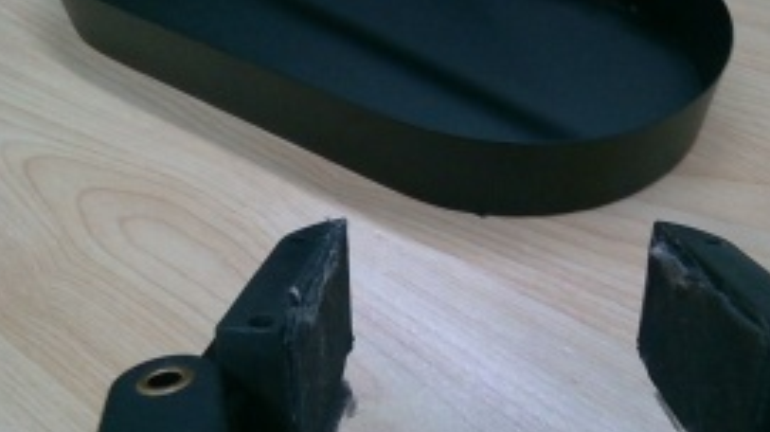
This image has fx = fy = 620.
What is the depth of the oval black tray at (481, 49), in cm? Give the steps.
Physical size ≈ 22.7 cm
Edge pixels: (123, 59), (725, 59)
Apparent size = 725 - 123 = 602 px
Depth = focal length · physical size / apparent size = 620 · 22.7 / 602 = 23.4 cm
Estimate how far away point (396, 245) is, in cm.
18.6
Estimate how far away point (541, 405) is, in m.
0.153
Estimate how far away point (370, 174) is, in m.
0.202
